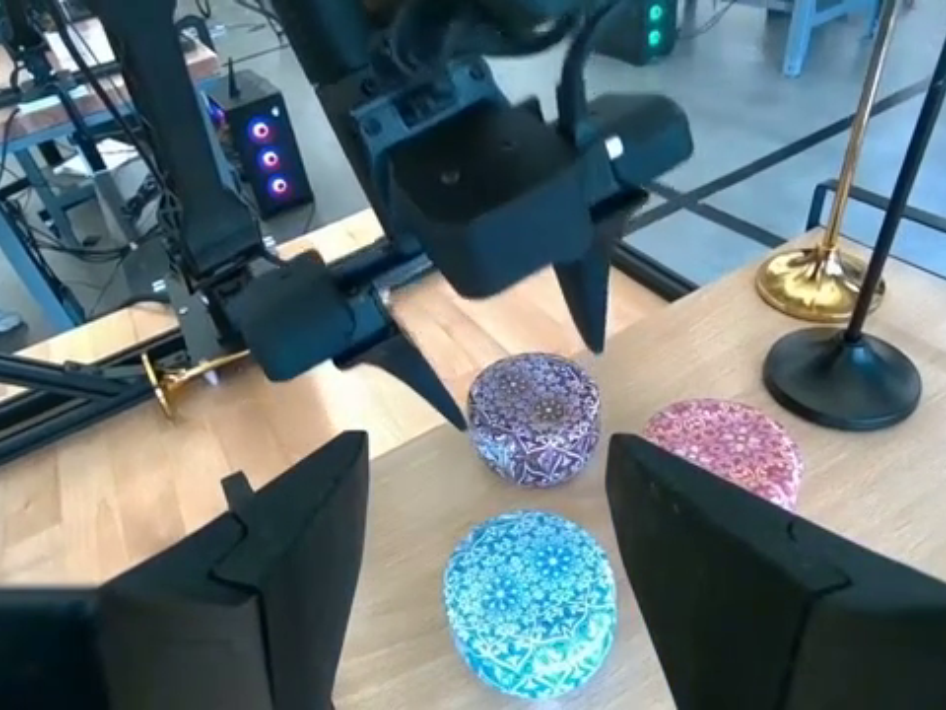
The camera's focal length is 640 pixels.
**To centre the black candlestick @ column 838, row 375 by extending the frame, which side should I extend, right or left?**
Right.

**Sideways bump of the gold candlestick @ column 807, row 277 with the gripper: leading edge is right or left, camera view?**
Right.

